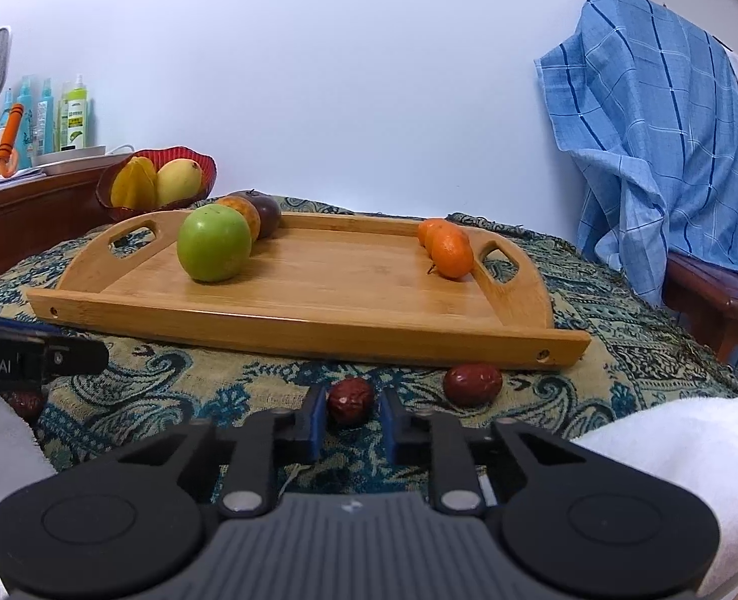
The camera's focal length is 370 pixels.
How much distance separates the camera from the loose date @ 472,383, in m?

Around 0.178 m.

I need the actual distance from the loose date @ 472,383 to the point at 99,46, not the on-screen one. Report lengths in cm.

Around 110.8 cm.

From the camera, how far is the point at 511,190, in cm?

Depth: 74.2 cm.

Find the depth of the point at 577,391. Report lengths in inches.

It's roughly 7.6 in from the lens.

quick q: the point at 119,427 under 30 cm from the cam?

yes

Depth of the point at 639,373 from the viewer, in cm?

The depth is 21.1 cm.

